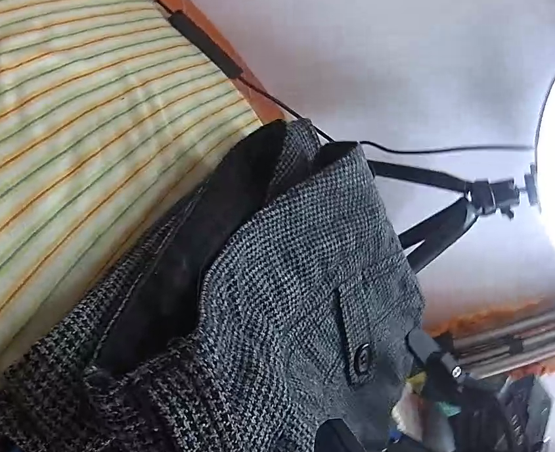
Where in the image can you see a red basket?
I can't find the red basket in this picture.
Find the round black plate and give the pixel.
The camera can't see the round black plate from here.
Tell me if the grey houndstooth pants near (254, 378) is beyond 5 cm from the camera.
yes
